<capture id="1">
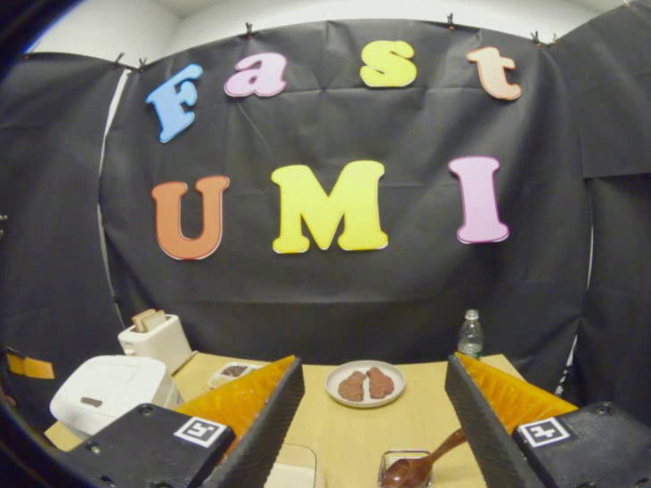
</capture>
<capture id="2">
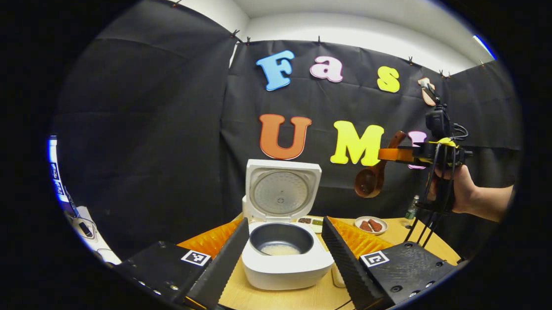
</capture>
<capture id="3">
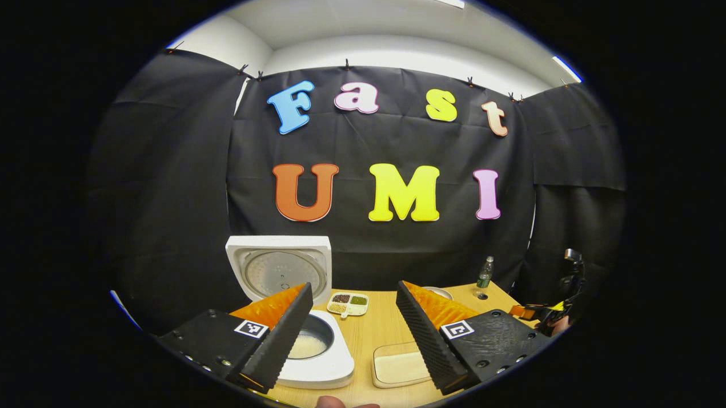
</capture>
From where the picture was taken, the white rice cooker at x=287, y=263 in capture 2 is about two hundred seventy-four millimetres away.
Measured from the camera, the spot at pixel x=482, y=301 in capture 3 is five hundred twenty-seven millimetres away.
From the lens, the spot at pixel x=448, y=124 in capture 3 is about seven hundred sixty-one millimetres away.
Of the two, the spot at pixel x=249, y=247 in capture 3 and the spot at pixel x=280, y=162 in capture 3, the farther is the spot at pixel x=280, y=162 in capture 3.
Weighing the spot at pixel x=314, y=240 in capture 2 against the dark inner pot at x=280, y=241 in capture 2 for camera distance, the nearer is the spot at pixel x=314, y=240 in capture 2.
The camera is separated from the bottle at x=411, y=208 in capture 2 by five hundred forty-three millimetres.
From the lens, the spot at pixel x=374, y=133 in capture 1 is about eight hundred seventy-seven millimetres away.
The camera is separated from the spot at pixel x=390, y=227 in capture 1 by eight hundred sixty-three millimetres.
